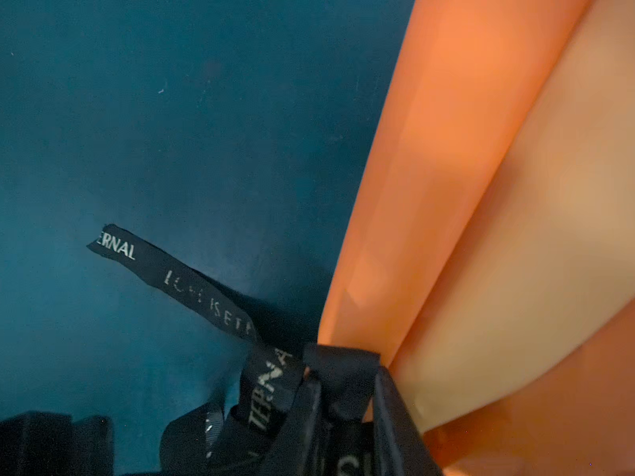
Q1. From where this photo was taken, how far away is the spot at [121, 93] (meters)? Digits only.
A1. 0.239

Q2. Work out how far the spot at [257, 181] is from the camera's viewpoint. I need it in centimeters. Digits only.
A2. 18.0

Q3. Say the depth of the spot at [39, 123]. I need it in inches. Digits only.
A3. 11.6

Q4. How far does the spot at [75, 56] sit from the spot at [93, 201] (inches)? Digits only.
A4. 5.2

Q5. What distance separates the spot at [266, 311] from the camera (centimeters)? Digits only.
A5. 17.8

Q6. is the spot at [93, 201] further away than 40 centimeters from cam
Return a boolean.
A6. false

